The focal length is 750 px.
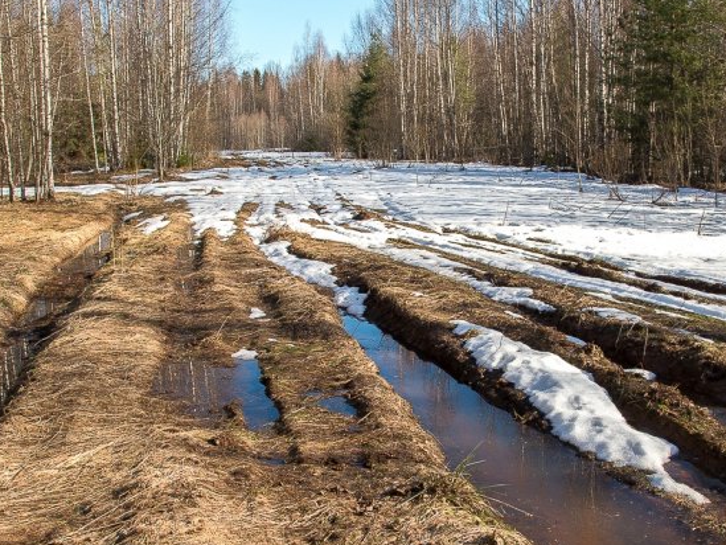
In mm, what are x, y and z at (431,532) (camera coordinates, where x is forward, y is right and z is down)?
(3920, 369, 1389)

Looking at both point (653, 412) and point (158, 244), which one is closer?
point (653, 412)

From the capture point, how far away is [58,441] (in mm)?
5166

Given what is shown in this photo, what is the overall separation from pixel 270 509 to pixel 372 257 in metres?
9.27

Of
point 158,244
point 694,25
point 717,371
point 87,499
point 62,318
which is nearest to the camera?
point 87,499

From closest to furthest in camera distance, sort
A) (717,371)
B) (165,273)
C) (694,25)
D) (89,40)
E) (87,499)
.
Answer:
(87,499), (717,371), (165,273), (694,25), (89,40)

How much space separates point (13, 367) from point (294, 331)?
2.85 meters

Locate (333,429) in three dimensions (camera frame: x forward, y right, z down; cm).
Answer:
(550, -21, 116)

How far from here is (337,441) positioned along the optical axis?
17.2 feet

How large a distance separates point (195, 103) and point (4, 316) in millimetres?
33014

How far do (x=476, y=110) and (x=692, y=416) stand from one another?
44.5 meters

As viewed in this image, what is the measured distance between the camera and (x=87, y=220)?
18.9 metres

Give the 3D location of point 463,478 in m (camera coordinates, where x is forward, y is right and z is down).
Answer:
(4.71, 0.64, 1.32)

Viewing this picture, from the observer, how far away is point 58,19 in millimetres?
28225

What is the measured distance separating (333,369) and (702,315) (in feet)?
14.4

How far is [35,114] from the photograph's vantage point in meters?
20.4

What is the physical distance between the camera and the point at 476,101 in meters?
49.4

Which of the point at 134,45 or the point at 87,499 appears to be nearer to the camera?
the point at 87,499

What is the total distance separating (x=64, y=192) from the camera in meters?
25.2

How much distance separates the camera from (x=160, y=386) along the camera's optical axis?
22.0 feet

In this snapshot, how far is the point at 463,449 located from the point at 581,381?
1496 mm

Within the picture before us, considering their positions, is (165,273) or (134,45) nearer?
(165,273)

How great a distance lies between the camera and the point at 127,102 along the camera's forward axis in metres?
36.9
